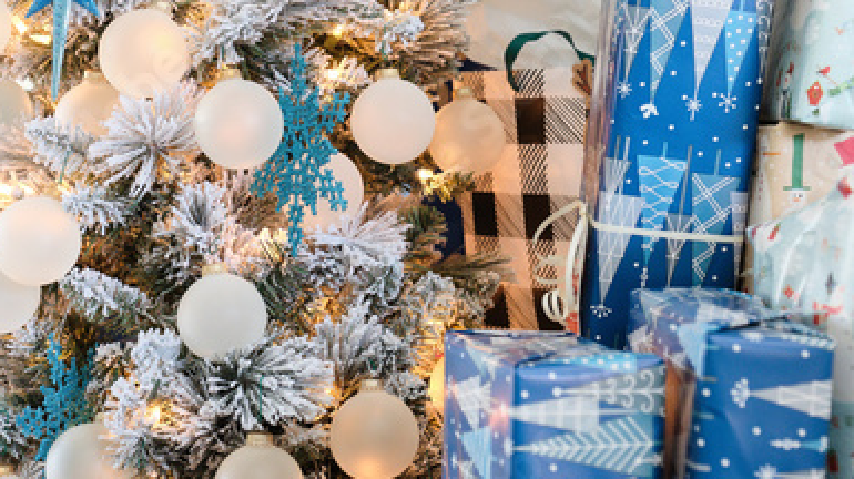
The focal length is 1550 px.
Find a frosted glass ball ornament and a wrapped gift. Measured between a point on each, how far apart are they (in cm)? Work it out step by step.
Frosted glass ball ornament: at (373, 435), depth ≈ 122.2 cm
Wrapped gift: at (531, 165), depth ≈ 149.9 cm
Gap across the image ≈ 25.0 cm
Depth gap = 149.9 - 122.2 = 27.7 cm
Straight-line distance = sqrt(gap across the image^2 + depth gap^2) = sqrt(25.0^2 + 27.7^2) = 37.3 cm
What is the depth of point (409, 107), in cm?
125.4
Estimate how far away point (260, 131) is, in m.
1.178
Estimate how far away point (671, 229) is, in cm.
124.6
